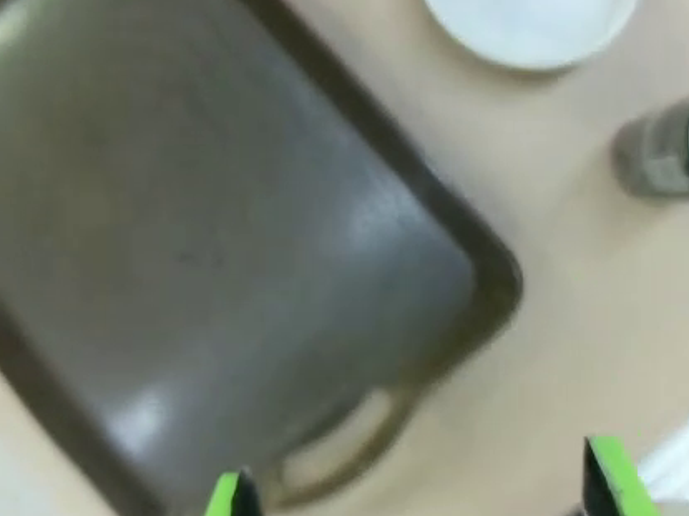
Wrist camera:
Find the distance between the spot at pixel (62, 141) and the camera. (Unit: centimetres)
32.4 centimetres.
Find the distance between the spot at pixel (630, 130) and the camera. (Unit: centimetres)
29.7 centimetres.
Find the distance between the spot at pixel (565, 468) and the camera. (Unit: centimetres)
34.2 centimetres.
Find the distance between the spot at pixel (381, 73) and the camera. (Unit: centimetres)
32.3 centimetres.
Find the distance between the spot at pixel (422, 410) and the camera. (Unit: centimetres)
33.7 centimetres.
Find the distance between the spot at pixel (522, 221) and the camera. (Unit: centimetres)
32.8 centimetres.
